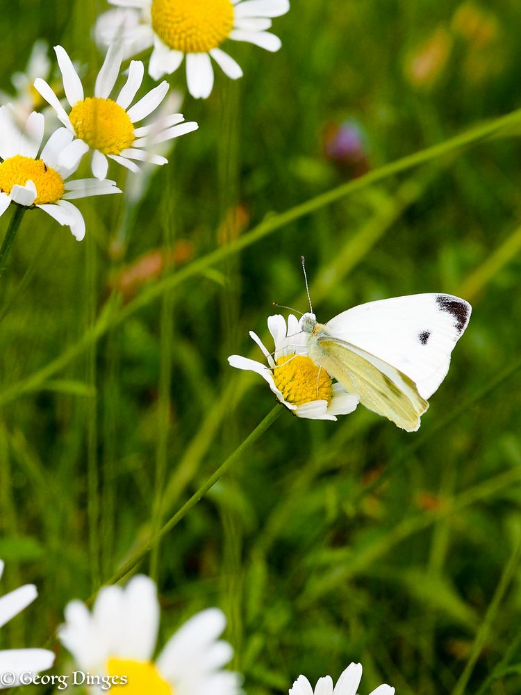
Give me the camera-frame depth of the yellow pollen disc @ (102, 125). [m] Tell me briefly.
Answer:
Roughly 0.204m.
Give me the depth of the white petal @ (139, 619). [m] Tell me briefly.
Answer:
Roughly 0.154m.
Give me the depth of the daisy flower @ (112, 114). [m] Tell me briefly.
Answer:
Roughly 0.207m.
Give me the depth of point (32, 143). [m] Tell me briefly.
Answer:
Roughly 0.208m.
